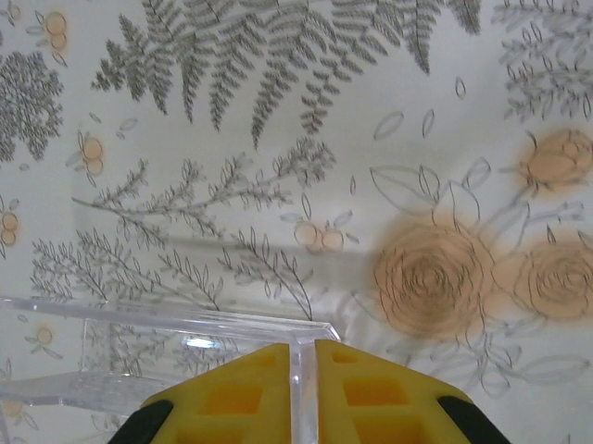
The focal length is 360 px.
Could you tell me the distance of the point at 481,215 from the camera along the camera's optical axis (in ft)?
0.40

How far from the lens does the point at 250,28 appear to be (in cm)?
13.9

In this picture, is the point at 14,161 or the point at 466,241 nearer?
the point at 466,241

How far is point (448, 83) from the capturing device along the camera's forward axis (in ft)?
0.40

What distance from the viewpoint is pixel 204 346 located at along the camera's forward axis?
0.499ft

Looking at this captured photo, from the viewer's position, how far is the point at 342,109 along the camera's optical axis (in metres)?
0.13

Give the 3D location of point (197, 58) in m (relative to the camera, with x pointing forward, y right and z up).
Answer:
(0.146, -0.041, 0.066)

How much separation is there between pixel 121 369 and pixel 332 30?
0.17 meters

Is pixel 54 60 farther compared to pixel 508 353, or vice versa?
pixel 54 60

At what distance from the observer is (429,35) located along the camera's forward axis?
123 millimetres

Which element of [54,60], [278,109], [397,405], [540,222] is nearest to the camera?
[397,405]

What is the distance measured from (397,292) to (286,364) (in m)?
0.07

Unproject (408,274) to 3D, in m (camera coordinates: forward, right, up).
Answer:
(0.130, 0.039, -0.019)

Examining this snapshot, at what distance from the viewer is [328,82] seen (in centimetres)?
13.3

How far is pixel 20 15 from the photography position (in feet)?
0.55

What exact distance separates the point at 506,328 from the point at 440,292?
0.03 metres

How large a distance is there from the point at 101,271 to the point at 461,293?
0.15 metres
